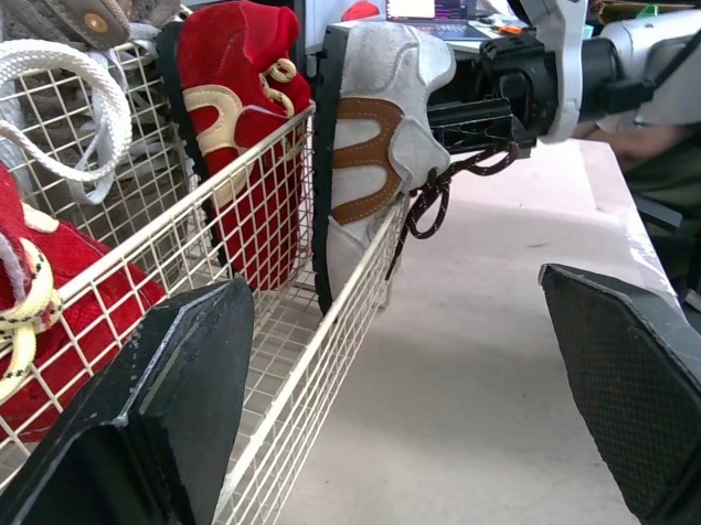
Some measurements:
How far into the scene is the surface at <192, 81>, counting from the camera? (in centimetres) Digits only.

21.6

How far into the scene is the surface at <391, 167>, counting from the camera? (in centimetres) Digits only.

20.9

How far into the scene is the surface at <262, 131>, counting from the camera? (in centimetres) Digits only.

22.6

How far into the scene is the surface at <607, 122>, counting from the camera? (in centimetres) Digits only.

23.8

